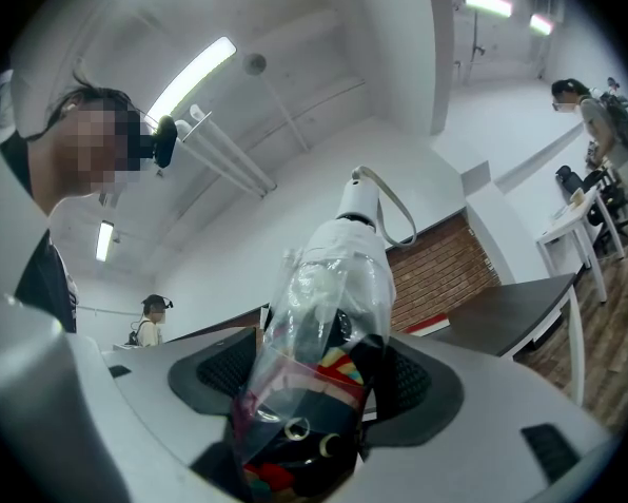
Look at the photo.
Which one is farther, camera-wise: the point at (379,115) or the point at (176,306)?
the point at (176,306)
If I'm looking through this camera, how far away is the point at (336,171)?
1.74 m
is the point at (435,196) nearer to camera compared to the point at (241,202)
Answer yes or no.
yes
what depth is the point at (246,281) at
1.82 m
If you measured straight from the point at (336,171) to the point at (241,202) with a ruler, what would you get?
1.47 m
i need the depth for the point at (209,173)
1.87 m
